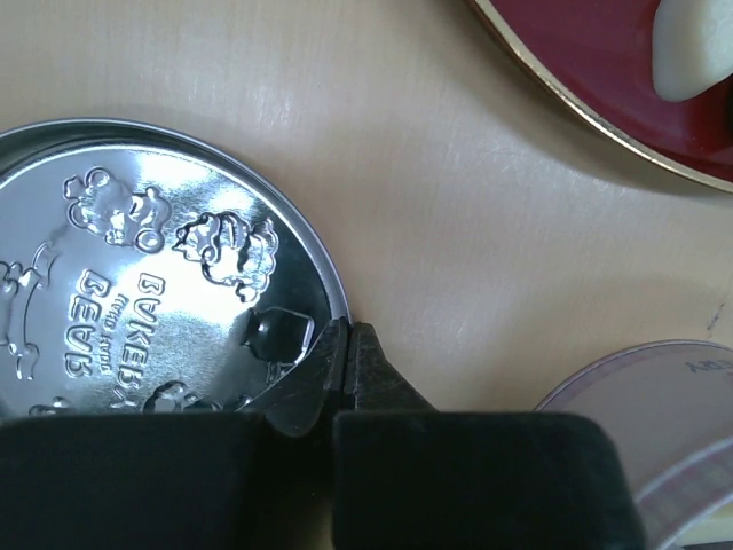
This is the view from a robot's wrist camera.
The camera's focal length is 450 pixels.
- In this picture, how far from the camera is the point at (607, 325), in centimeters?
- That's 16 cm.
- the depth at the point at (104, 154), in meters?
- Maybe 0.13 m.
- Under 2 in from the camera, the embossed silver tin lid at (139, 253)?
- no
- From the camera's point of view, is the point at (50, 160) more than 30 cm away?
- no
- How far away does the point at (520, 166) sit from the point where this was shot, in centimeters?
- About 14 cm.
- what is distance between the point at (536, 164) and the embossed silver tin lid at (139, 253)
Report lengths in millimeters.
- Around 128 mm, point to point.
